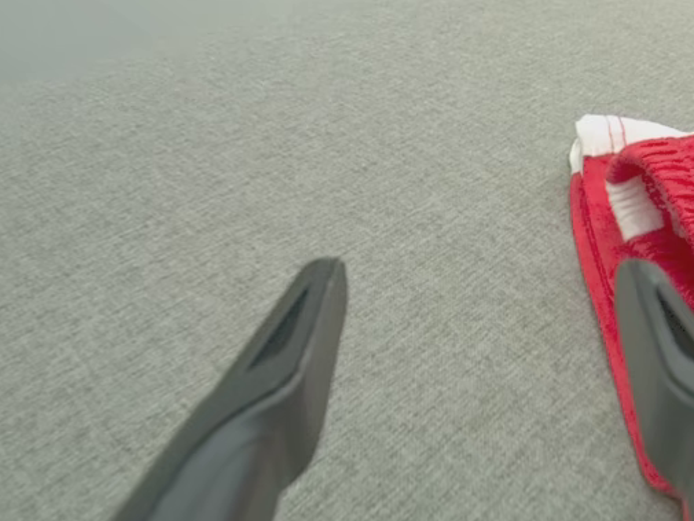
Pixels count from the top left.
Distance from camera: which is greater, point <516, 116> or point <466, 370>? point <516, 116>
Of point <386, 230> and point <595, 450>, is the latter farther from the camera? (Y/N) N
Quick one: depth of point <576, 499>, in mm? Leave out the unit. 144
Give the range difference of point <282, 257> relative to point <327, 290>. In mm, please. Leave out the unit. 109
